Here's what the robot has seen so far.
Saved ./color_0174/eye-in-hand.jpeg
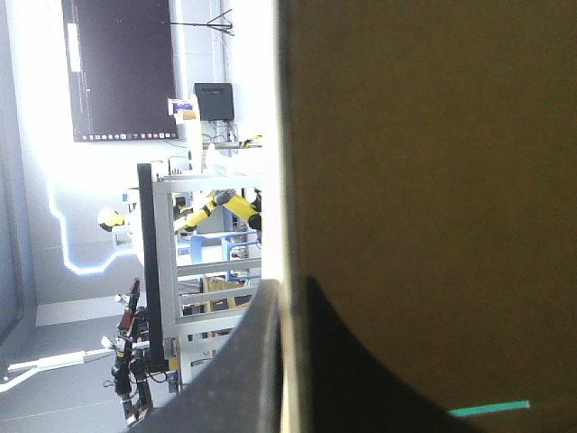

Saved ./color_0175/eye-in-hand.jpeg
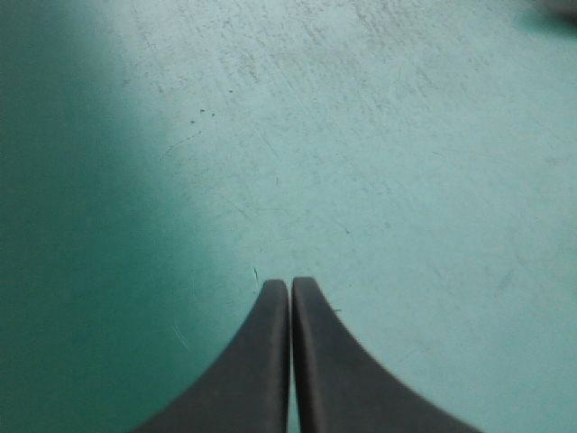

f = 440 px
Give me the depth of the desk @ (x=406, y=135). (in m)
Looks like 0.33 meters.

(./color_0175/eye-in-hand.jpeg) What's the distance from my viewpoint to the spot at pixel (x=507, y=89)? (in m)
Maybe 0.35 meters.

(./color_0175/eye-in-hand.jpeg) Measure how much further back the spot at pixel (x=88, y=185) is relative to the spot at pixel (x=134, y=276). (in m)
Roughly 0.04 meters.

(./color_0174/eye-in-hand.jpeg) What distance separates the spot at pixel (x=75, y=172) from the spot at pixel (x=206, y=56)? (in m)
2.41 meters or so.

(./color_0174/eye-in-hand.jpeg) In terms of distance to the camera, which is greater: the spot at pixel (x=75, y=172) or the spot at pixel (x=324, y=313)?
The farther one is the spot at pixel (x=75, y=172).

